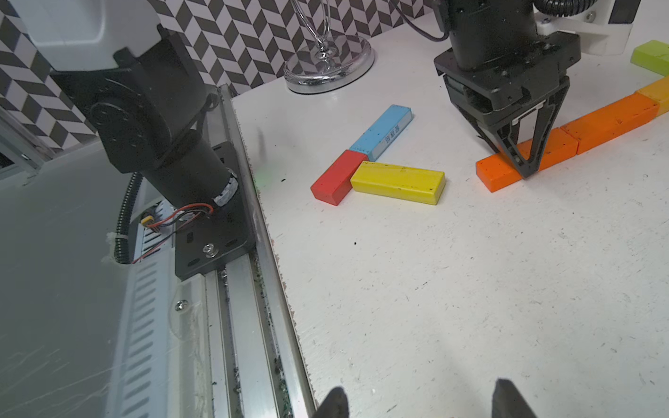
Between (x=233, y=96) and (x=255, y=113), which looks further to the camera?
(x=233, y=96)

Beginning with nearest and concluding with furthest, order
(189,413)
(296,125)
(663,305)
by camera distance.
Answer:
(663,305) → (189,413) → (296,125)

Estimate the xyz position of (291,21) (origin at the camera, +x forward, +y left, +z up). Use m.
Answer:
(0.569, 0.066, 0.295)

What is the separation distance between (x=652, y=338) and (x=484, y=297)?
95 millimetres

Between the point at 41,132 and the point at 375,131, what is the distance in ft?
1.733

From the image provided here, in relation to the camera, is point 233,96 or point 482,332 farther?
point 233,96

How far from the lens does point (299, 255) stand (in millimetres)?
281

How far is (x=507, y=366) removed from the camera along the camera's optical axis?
0.169m

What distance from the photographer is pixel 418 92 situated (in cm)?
40.6

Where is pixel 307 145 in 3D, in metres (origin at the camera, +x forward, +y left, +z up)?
(0.394, 0.028, 0.071)

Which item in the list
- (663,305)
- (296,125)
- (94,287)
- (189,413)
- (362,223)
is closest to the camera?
(663,305)

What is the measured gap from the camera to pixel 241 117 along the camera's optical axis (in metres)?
0.495

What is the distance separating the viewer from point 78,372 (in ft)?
0.888

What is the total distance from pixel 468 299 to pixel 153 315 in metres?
0.248

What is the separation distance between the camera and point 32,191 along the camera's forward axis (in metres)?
0.508

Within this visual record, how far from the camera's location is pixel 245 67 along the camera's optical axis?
58.8cm

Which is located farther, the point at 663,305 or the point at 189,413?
the point at 189,413

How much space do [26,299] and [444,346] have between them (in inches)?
14.96

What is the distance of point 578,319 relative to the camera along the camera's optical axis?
17.1 centimetres

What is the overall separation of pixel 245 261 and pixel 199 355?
78 millimetres

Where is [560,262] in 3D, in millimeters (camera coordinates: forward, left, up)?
(197, -159, -35)

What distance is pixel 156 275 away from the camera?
1.038 ft

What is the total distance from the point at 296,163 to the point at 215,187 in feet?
0.281
